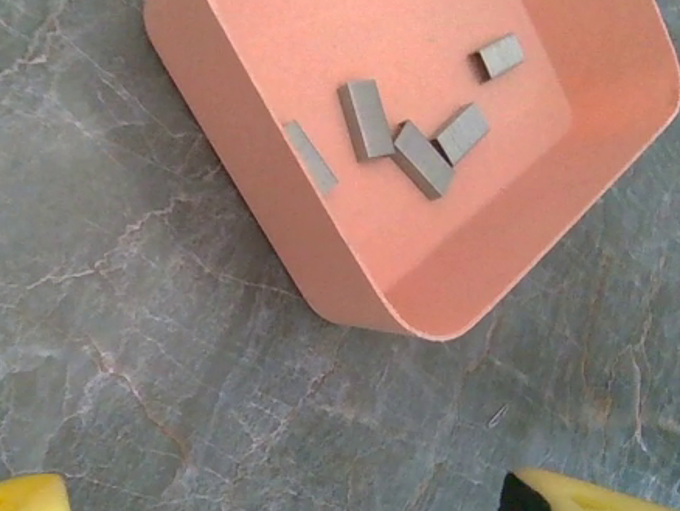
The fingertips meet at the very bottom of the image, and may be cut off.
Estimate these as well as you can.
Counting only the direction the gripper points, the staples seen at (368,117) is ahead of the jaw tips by 13.5cm.
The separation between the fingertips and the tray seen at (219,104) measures 10.2cm.
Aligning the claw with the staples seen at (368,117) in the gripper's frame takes 2.7cm to the right and 3.2cm up.
